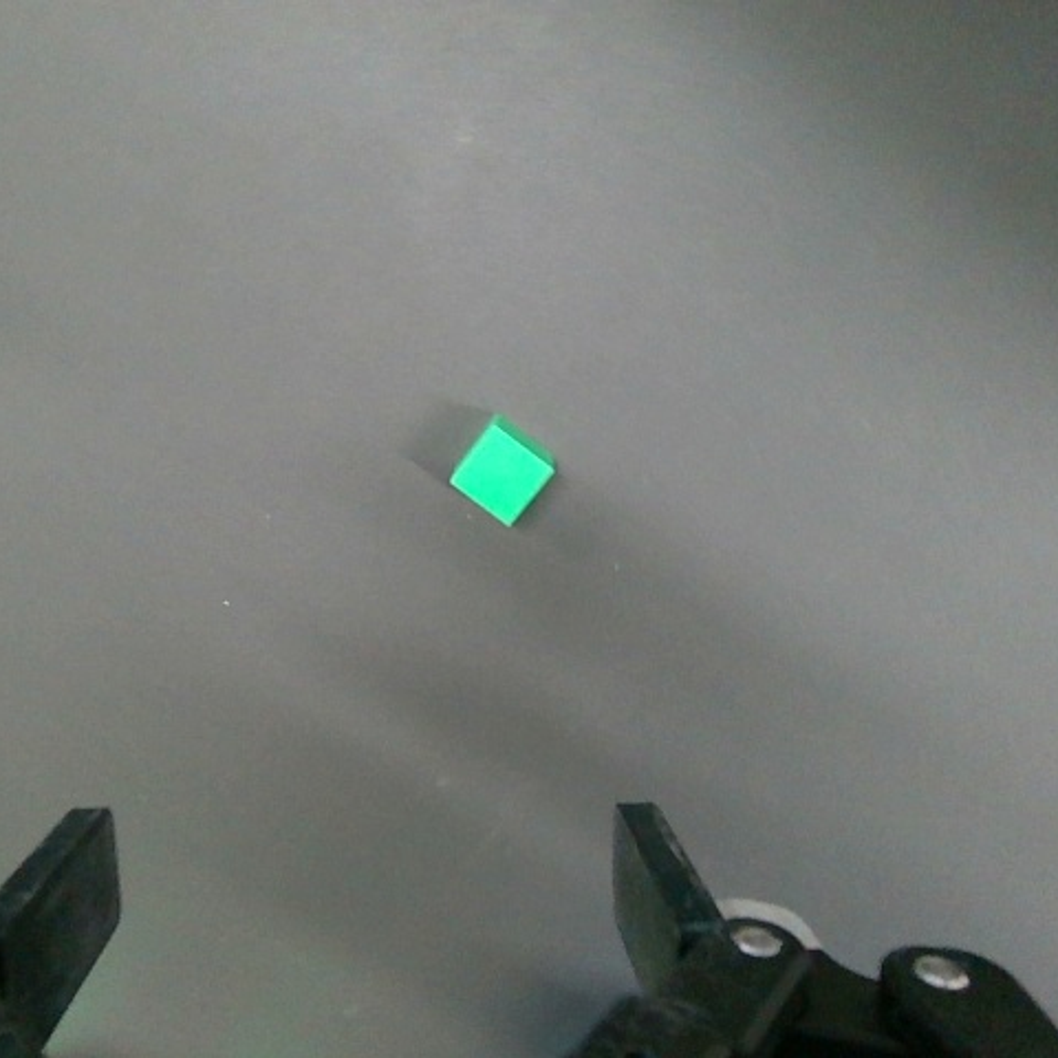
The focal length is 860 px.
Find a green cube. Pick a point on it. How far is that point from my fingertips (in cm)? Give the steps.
Where the fingertips would meet: pixel (367, 861), depth ≈ 16.4 cm
Green cube: pixel (505, 468), depth ≈ 41.5 cm
Ahead = object depth − fingertip depth = 41.5 − 16.4 = 25.1 cm
Right of the fingertips ≈ 5.1 cm
Down from the fingertips ≈ -9.6 cm
Straight-line distance = √(ahead² + right² + down²) = √(25.1² + 5.1² + (-9.6)²) = 27.4 cm
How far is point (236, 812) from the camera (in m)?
0.510
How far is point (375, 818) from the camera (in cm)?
50.0
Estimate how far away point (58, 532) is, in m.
0.471
